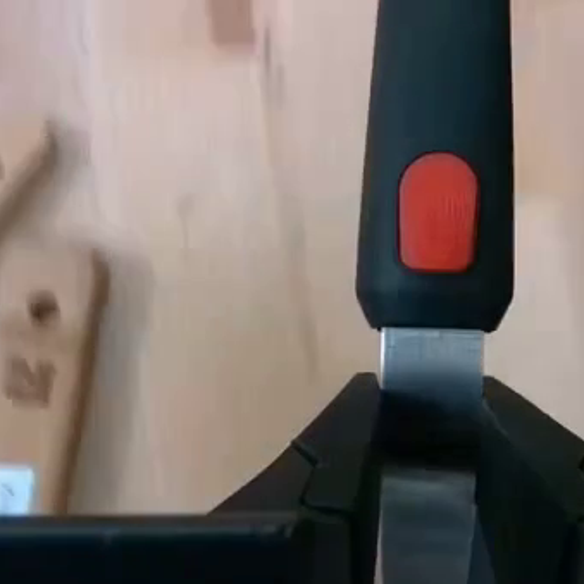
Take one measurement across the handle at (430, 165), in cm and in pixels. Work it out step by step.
True span ~ 2.3 cm
Opposite edges: (366, 165), (512, 165)
Span in the image = 512 - 366 = 146 px
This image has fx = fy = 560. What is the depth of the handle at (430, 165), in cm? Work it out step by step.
Distance from the camera = focal length * true span / span in the image = 560 * 2.3 / 146 = 8.8 cm
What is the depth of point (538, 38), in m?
0.185
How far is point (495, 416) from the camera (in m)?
0.087
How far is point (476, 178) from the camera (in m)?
0.085
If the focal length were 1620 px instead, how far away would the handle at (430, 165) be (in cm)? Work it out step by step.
Distance from the camera = focal length * true span / span in the image = 1620 * 2.3 / 146 = 25.5 cm
